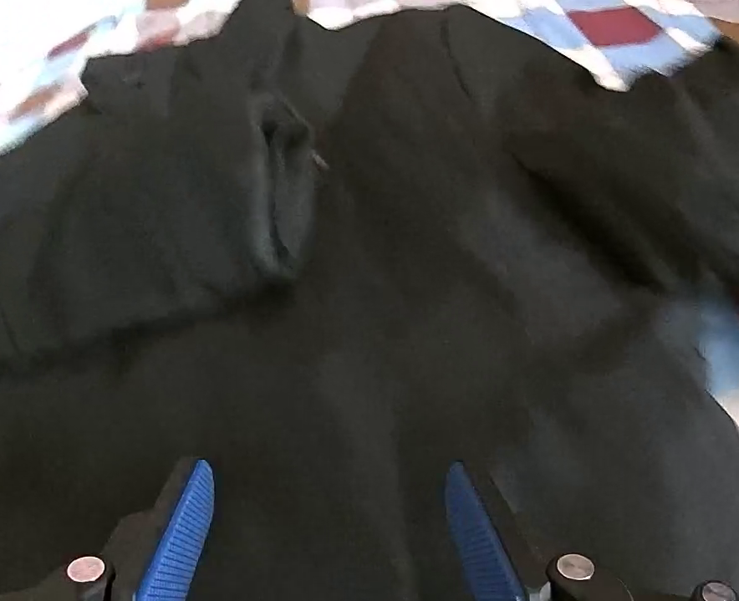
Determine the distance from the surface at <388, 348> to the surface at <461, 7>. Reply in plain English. I'd say 254 mm.
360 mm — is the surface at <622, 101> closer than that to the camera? yes
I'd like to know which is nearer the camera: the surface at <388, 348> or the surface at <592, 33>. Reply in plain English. The surface at <388, 348> is nearer the lens.
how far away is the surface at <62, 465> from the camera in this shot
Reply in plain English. 175 mm.
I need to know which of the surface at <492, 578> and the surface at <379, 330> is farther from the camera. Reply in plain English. Looks like the surface at <379, 330>.
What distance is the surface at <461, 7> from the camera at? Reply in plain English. 304 mm from the camera.
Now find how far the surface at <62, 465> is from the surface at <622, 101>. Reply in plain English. My estimate is 289 mm.
